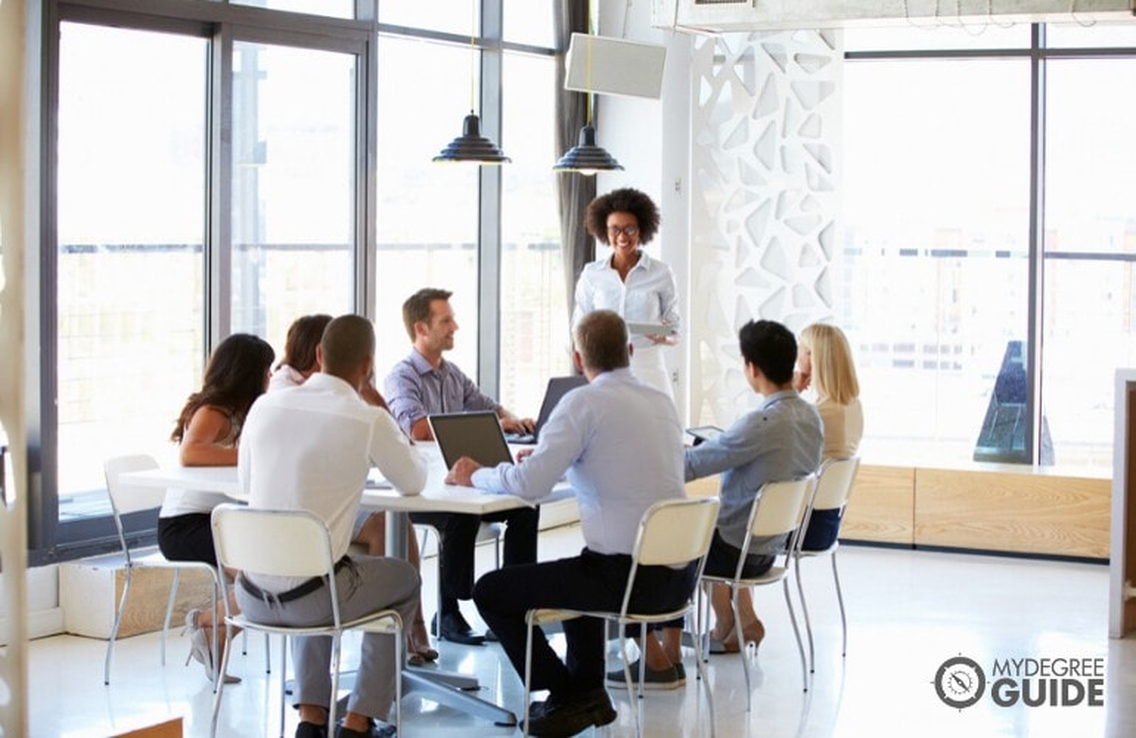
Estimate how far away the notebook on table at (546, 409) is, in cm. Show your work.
Edge pixels: (573, 374), (514, 443)
Physical size: about 34.0 cm
Size in the image = sqrt((573 - 514)^2 + (443 - 374)^2) = 91 px
Focal length: about 1550 px
Distance from the camera = focal length * physical size / size in the image = 1550 * 34.0 / 91 = 579.1 cm
